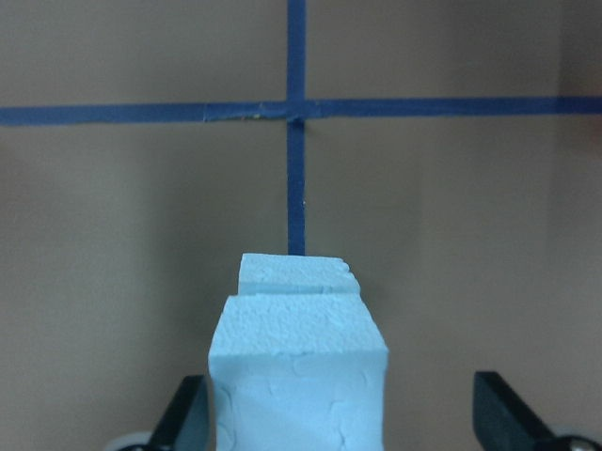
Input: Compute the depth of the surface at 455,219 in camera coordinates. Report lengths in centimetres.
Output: 25.4 centimetres.
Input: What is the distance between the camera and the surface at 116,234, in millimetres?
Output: 244 millimetres.
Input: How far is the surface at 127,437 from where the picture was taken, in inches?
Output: 10.4 inches.
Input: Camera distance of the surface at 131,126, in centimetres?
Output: 23.5 centimetres.
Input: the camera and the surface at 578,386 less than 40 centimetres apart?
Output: Yes.
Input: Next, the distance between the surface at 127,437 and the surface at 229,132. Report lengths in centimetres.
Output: 19.3 centimetres.
